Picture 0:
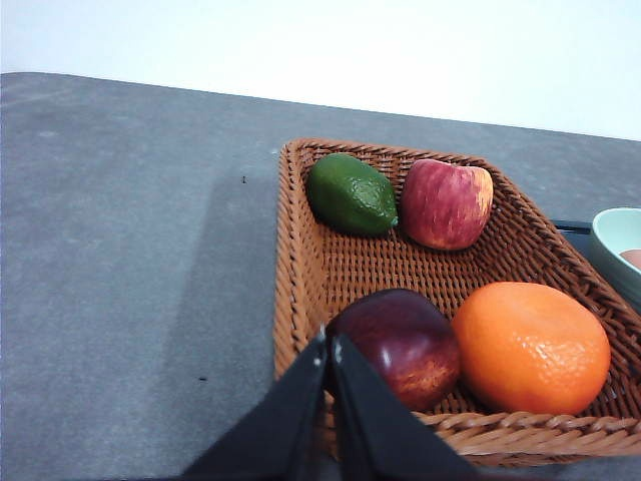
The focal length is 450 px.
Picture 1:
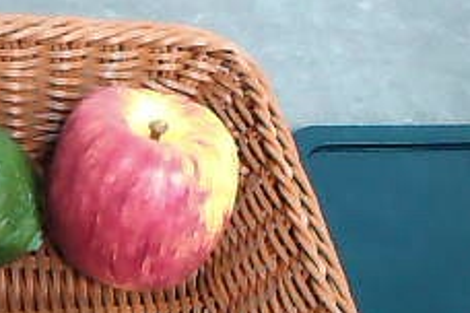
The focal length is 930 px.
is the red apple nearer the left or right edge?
Left.
